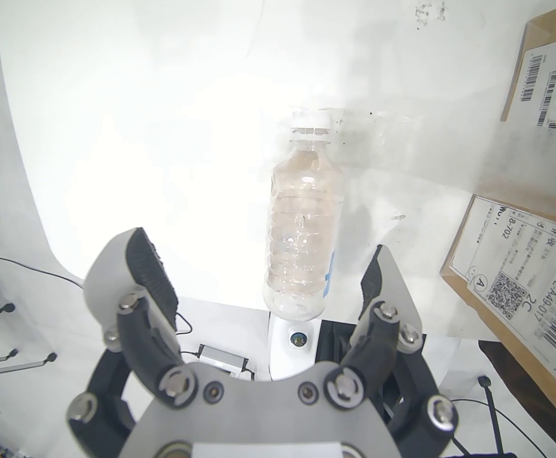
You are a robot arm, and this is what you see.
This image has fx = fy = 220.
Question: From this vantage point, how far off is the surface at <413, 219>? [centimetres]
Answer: 22.9

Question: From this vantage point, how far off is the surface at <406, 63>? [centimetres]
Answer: 17.8

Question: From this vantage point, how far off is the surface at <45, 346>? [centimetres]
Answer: 133.9

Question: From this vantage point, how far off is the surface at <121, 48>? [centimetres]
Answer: 18.2

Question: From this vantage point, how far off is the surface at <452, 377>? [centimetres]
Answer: 117.4

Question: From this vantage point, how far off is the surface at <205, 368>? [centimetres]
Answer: 6.0

